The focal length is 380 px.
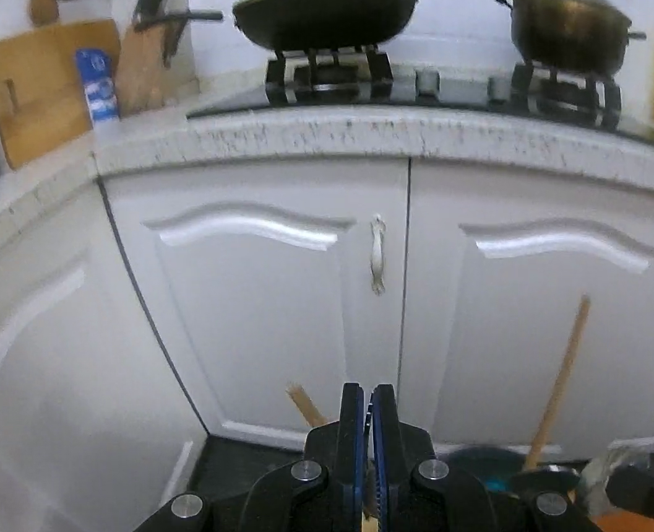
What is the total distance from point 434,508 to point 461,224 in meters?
0.412

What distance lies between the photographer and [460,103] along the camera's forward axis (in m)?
0.415

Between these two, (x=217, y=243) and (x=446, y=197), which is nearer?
(x=446, y=197)

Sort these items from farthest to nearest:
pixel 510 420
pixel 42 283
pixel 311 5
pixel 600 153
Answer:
pixel 510 420 > pixel 311 5 > pixel 42 283 > pixel 600 153

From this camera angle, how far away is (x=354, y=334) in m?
0.565

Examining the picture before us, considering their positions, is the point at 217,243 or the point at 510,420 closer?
the point at 217,243

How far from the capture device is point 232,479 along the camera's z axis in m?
0.765

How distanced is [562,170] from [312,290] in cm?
36.1

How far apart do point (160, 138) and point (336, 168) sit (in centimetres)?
22.4

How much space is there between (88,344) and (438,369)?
55.2cm

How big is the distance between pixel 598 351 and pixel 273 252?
0.524 meters

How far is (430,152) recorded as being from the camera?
0.376 metres

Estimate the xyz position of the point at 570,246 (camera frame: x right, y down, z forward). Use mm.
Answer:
(306, -32, 415)

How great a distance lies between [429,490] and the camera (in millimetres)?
66

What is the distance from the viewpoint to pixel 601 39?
16.66 inches

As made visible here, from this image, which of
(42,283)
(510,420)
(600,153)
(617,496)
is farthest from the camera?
(510,420)

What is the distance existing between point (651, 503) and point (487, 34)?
0.961 m

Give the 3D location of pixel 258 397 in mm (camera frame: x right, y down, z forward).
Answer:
(-139, 255, 714)

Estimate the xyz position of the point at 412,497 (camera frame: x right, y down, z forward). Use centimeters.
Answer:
(1.7, 4.7, 6.6)

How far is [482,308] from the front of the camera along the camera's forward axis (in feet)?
1.616

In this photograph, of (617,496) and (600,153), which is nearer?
(617,496)

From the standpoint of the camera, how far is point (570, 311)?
461mm

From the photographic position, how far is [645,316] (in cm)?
43.1
